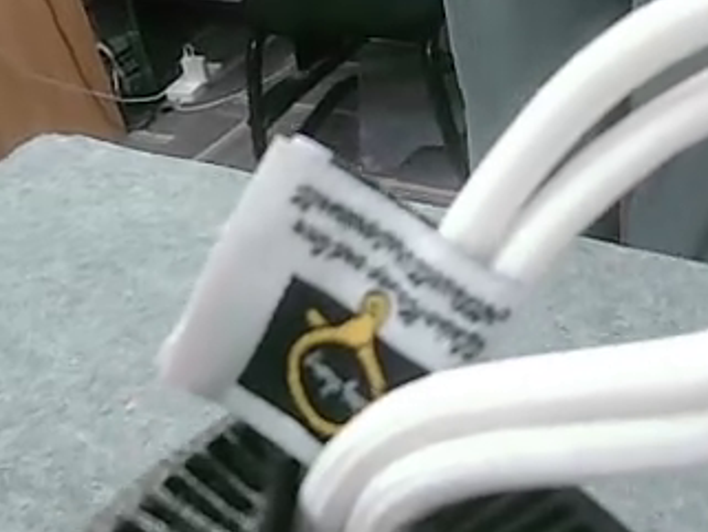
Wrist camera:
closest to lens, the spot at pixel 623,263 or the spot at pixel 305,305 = the spot at pixel 305,305
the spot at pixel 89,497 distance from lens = 47.4 cm
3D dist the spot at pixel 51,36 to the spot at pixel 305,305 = 200.4 cm
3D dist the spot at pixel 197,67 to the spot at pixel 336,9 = 65.2 cm
